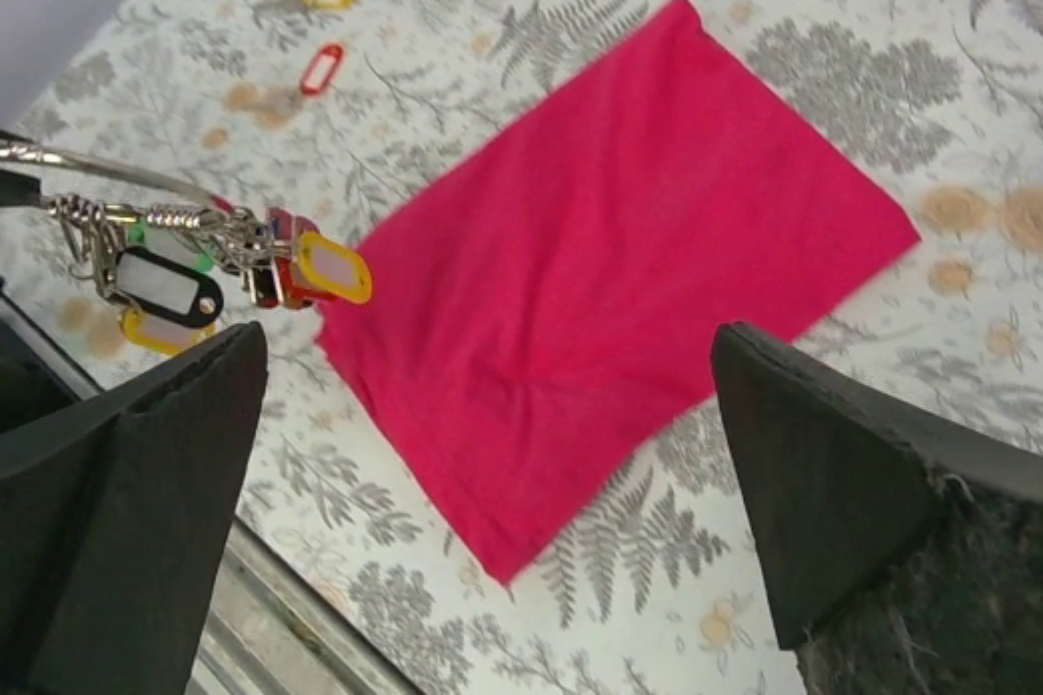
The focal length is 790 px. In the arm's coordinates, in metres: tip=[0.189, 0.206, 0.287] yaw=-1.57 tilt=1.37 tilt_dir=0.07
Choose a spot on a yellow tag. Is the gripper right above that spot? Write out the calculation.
Yellow tag: at (330, 264)
Going straight down, the gripper lands at: (674, 529)
Offset right in the picture ≈ -0.106 m
Offset up in the picture ≈ 0.084 m
Picture right, in the arm's axes = (cos(yaw), sin(yaw)) = (cos(-1.57), sin(-1.57)) = (0.001, -1.000)
Picture up, in the arm's axes = (-sin(yaw), cos(yaw)) = (1.000, 0.001)
Move = offset right * picture right + offset up * picture up = -0.106 * (0.001, -1.000) + 0.084 * (1.000, 0.001) = (0.084, 0.106) m
New position = tip + move = (0.189, 0.206) + (0.084, 0.106) = (0.273, 0.312) m
Distance to move = sqrt(0.084^2 + 0.106^2) = 0.135 m
Lined up (within 0.02 m)? 0.135 >= 0.02, so no
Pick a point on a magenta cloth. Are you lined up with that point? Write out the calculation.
Magenta cloth: at (560, 278)
Going straight down, the gripper lands at: (674, 529)
Offset right in the picture ≈ -0.047 m
Offset up in the picture ≈ 0.134 m
Picture right, in the arm's axes = (cos(yaw), sin(yaw)) = (cos(-1.57), sin(-1.57)) = (0.001, -1.000)
Picture up, in the arm's axes = (-sin(yaw), cos(yaw)) = (1.000, 0.001)
Move = offset right * picture right + offset up * picture up = -0.047 * (0.001, -1.000) + 0.134 * (1.000, 0.001) = (0.134, 0.047) m
New position = tip + move = (0.189, 0.206) + (0.134, 0.047) = (0.323, 0.253) m
Distance to move = sqrt(0.134^2 + 0.047^2) = 0.142 m
Lined up (within 0.02 m)? 0.142 >= 0.02, so no
